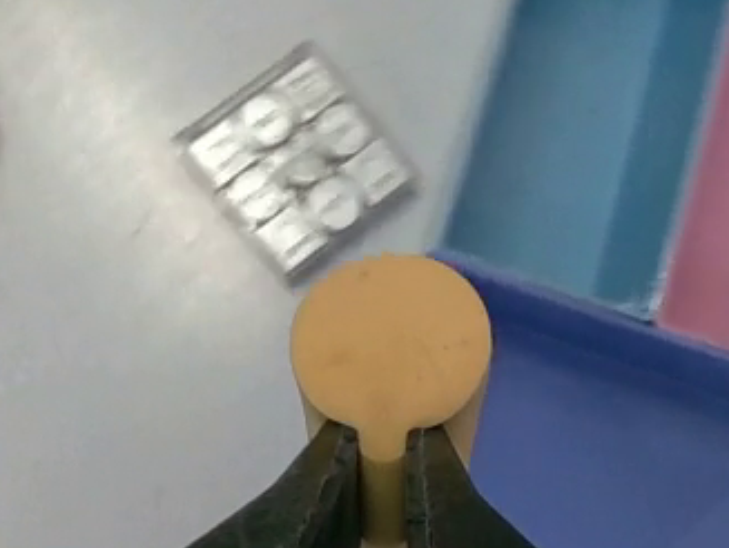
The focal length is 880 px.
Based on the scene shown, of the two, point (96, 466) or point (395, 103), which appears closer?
point (96, 466)

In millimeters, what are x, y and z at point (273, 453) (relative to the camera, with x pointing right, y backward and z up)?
(-34, -329, -68)

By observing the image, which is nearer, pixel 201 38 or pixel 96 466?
pixel 96 466

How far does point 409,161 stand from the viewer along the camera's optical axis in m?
0.35

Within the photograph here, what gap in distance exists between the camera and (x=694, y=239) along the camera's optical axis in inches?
13.76

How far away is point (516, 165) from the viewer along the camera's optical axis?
349 mm

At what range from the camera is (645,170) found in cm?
32.9

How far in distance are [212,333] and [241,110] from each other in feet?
0.28

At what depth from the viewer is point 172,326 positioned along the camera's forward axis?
334mm

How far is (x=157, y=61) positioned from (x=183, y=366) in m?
0.12

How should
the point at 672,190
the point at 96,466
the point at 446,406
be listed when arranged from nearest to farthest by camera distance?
1. the point at 446,406
2. the point at 672,190
3. the point at 96,466

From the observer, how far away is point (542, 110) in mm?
354

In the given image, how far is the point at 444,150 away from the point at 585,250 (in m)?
0.07

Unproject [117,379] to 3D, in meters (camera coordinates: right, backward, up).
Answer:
(-0.092, -0.330, -0.040)

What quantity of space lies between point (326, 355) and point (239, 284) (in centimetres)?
20.4

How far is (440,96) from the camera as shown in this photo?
0.36m

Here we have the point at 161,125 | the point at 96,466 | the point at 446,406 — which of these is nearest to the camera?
the point at 446,406

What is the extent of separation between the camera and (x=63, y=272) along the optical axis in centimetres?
33.5

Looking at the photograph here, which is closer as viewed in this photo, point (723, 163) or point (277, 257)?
point (277, 257)

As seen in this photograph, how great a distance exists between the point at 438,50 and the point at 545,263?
0.10 meters

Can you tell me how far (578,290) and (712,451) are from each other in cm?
8.3

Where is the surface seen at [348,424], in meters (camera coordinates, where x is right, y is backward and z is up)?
(-0.002, -0.134, -0.023)

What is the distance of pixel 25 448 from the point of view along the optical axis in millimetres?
324
